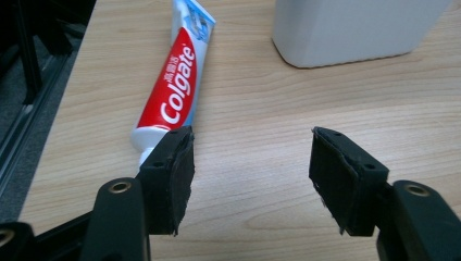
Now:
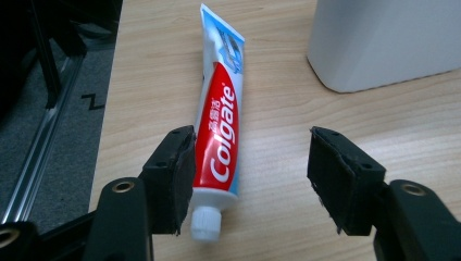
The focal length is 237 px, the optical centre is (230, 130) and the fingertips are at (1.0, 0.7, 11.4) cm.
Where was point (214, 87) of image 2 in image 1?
[175, 46]
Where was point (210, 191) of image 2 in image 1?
[157, 131]
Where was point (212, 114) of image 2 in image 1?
[169, 68]
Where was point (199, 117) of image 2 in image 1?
[158, 73]
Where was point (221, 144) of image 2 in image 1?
[174, 92]
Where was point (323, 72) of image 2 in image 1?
[284, 48]
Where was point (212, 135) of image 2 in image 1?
[166, 84]
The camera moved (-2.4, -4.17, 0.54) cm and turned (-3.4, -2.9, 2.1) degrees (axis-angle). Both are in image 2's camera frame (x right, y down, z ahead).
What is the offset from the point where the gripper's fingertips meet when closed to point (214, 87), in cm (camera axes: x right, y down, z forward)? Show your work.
Match in image 1: (175, 46)
Lens distortion: small
With the camera's turn undone = (175, 46) rotated by (3.4, 2.9, -2.1) degrees = (183, 33)
Disparity in y = 33 - 87 = -54 px
Pixels from centre = 33 - 130 = -97 px
Depth = (focal length * move down - pixels from centre * move ahead) / disparity = (237 * (-4.17) - (-97) * 0.54) / (-54) = (-988.29 - (-52.38)) / (-54) = -935.91 / (-54) = 17.3 cm
Right of the camera = (x - centre x) * depth / focal length = (214 - 230) * 17.3 / 237 = -1.2 cm
Down from the camera = (y - centre y) * depth / focal length = (87 - 130) * 17.3 / 237 = -3.1 cm
From the fingertips = (right, down, depth) - fingertips = (-1.2, -3.1, 17.3) - (1.0, 0.7, 11.4) = (-2.2, -3.8, 5.9) cm
Between the fingers? no
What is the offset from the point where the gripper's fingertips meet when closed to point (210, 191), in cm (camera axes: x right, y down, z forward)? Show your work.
Match in image 1: (157, 131)
Lens distortion: small
With the camera's turn undone = (157, 131) rotated by (3.4, 2.9, -2.1) degrees = (170, 119)
Disparity in y = 119 - 191 = -72 px
Pixels from centre = 119 - 130 = -11 px
Depth = (focal length * move down - pixels from centre * move ahead) / disparity = (237 * (-4.17) - (-11) * 0.54) / (-72) = (-988.29 - (-5.94)) / (-72) = -982.35 / (-72) = 13.6 cm
Right of the camera = (x - centre x) * depth / focal length = (210 - 230) * 13.6 / 237 = -1.1 cm
Down from the camera = (y - centre y) * depth / focal length = (191 - 130) * 13.6 / 237 = 3.5 cm
From the fingertips = (right, down, depth) - fingertips = (-1.1, 3.5, 13.6) - (1.0, 0.7, 11.4) = (-2.1, 2.8, 2.2) cm
Between the fingers? no
